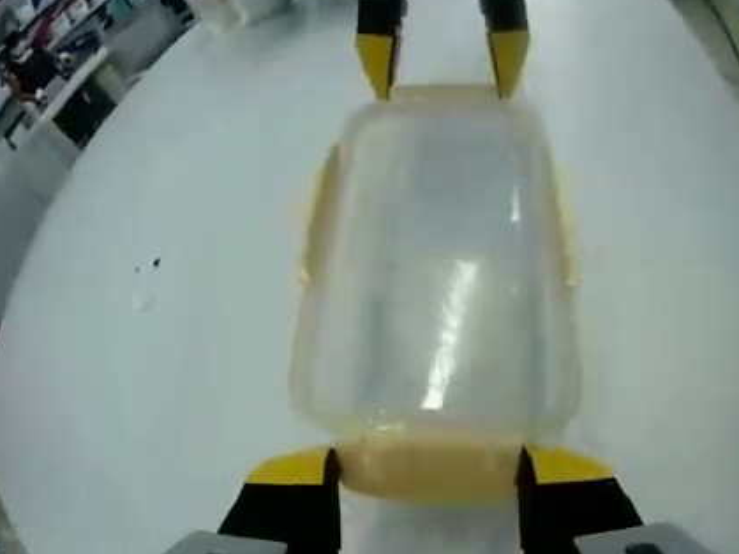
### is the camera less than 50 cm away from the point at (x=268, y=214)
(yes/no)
Yes

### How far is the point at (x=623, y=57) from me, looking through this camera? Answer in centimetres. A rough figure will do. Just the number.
29

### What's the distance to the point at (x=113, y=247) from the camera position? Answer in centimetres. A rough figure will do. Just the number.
40

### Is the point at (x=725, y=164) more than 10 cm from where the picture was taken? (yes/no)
Yes

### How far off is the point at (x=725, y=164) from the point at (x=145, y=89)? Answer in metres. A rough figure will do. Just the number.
1.04

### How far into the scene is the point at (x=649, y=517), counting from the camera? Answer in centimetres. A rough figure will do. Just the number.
13

